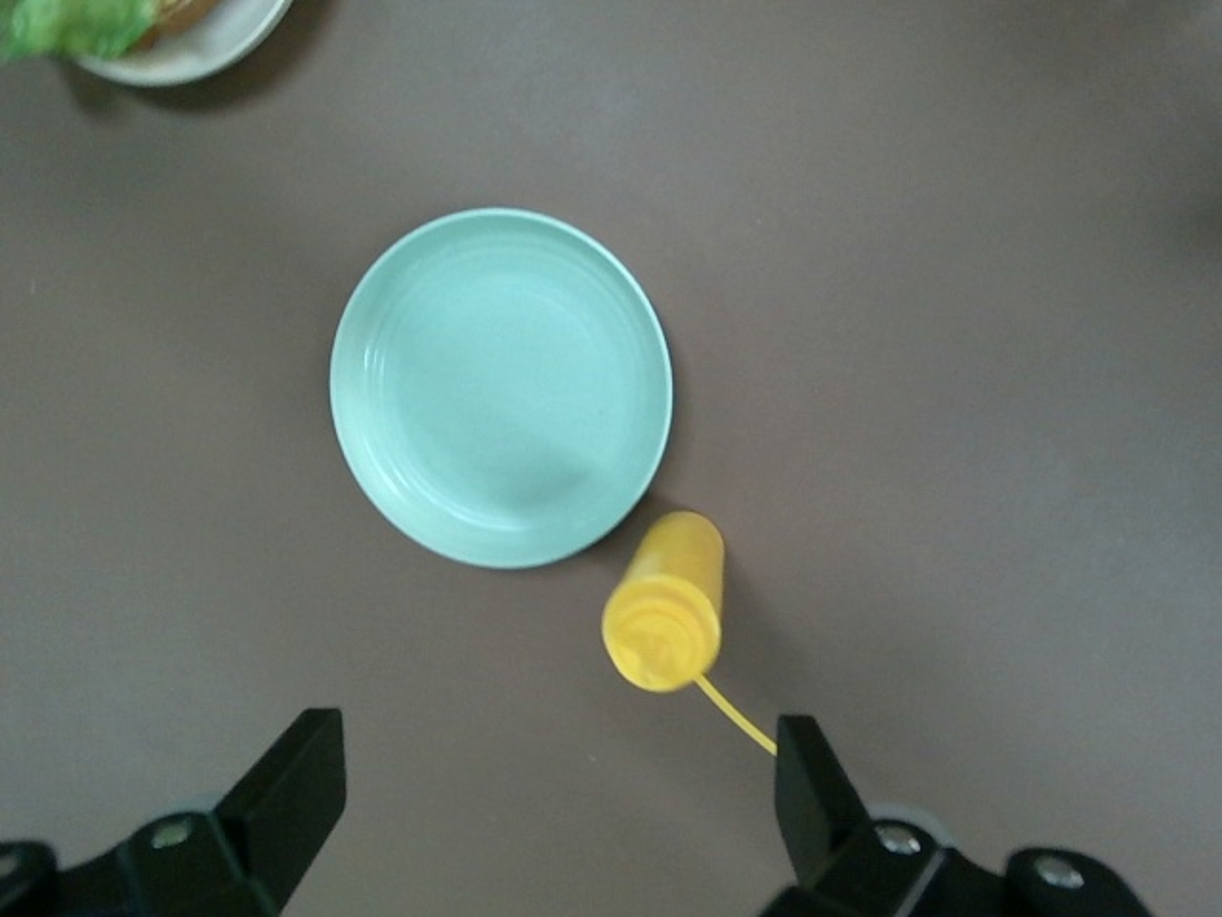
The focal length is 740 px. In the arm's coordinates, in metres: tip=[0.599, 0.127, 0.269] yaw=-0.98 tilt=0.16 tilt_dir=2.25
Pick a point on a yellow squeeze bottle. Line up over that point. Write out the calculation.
Yellow squeeze bottle: pixel (663, 610)
Spot straight below the gripper: (666, 503)
Gap right in the picture: about 0.010 m
Gap up in the picture: about -0.015 m
Picture right, in the arm's axes = (cos(yaw), sin(yaw)) = (cos(-0.98), sin(-0.98)) = (0.557, -0.830)
Picture up, in the arm's axes = (-sin(yaw), cos(yaw)) = (0.830, 0.557)
Move = gap right * picture right + gap up * picture up = 0.010 * (0.557, -0.830) + (-0.015) * (0.830, 0.557) = (-0.007, -0.017) m
Target = tip + move = (0.599, 0.127) + (-0.007, -0.017) = (0.592, 0.110) m
Distance to move = sqrt((-0.007)^2 + (-0.017)^2) = 0.018 m
Lined up before the move (within 0.02 m)? 0.018 < 0.02, so yes
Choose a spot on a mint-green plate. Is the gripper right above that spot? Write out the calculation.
Mint-green plate: pixel (503, 363)
Spot straight below the gripper: (666, 503)
Gap right in the picture: about -0.094 m
Gap up in the picture: about 0.082 m
Picture right, in the arm's axes = (cos(yaw), sin(yaw)) = (cos(-0.98), sin(-0.98)) = (0.557, -0.830)
Picture up, in the arm's axes = (-sin(yaw), cos(yaw)) = (0.830, 0.557)
Move = gap right * picture right + gap up * picture up = -0.094 * (0.557, -0.830) + 0.082 * (0.830, 0.557) = (0.016, 0.124) m
Target = tip + move = (0.599, 0.127) + (0.016, 0.124) = (0.615, 0.251) m
Distance to move = sqrt(0.016^2 + 0.124^2) = 0.125 m
Lined up (within 0.02 m)? 0.125 >= 0.02, so no
